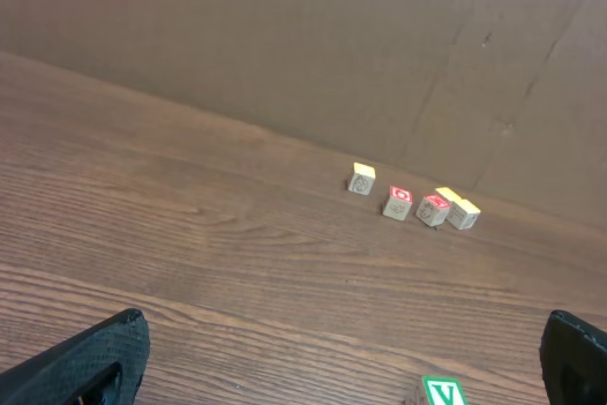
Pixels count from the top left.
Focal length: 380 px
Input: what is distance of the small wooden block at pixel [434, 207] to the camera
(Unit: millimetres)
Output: Around 495 millimetres.
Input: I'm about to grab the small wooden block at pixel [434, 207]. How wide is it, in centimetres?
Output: Around 3.8 centimetres.
